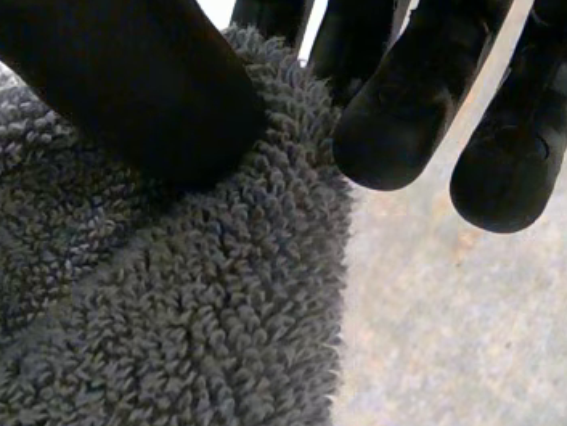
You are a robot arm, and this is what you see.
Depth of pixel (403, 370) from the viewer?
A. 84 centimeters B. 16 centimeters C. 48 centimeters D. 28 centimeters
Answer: A.
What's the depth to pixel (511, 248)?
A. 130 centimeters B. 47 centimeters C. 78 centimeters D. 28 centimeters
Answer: C.
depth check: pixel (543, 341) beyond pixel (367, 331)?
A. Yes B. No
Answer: B.
